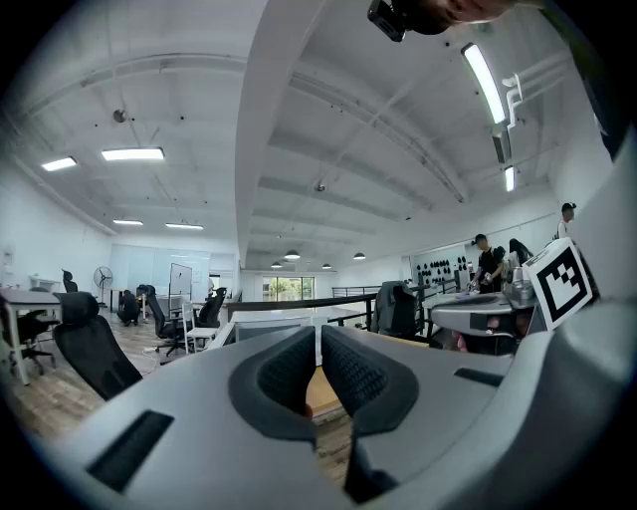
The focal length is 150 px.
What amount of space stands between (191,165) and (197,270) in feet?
13.66

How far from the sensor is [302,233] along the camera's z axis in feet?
23.53

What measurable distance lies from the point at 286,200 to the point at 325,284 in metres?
4.47

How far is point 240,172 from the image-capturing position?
1287 mm

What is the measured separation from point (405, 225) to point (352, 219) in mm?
2561

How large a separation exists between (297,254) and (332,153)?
142.46 inches

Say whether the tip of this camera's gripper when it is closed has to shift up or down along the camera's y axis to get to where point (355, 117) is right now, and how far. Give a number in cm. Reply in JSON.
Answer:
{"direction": "up", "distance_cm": 223.3}

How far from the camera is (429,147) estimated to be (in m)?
2.41

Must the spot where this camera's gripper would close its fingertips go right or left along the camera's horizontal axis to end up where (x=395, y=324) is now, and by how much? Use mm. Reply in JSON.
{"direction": "right", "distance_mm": 1011}

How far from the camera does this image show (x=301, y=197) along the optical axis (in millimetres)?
4828

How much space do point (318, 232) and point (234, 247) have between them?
12.938 ft

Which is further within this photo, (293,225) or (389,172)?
(293,225)

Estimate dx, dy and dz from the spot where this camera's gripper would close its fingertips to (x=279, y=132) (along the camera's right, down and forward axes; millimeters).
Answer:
(-798, -2455, 2378)

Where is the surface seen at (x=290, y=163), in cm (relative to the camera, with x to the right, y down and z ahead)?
(-71.7, -223.7, 341.5)

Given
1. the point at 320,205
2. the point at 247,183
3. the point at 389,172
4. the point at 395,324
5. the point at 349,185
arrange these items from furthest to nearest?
the point at 320,205 → the point at 349,185 → the point at 389,172 → the point at 395,324 → the point at 247,183

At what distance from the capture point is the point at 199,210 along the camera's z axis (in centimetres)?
482.2

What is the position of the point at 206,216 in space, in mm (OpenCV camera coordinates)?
(-4628, -1509, 5291)

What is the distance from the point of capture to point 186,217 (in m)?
4.98

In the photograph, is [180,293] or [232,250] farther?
[232,250]

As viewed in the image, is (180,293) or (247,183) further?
(180,293)

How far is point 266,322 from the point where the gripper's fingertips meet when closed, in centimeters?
69.0

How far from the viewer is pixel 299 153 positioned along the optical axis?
9.208 feet

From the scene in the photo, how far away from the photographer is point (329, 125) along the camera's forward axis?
7.826 ft

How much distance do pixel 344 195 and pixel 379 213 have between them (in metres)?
1.86

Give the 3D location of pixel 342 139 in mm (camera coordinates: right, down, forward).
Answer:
(508, -2401, 2733)

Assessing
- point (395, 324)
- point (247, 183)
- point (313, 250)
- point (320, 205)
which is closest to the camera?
point (247, 183)

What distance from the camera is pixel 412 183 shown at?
3.96 meters
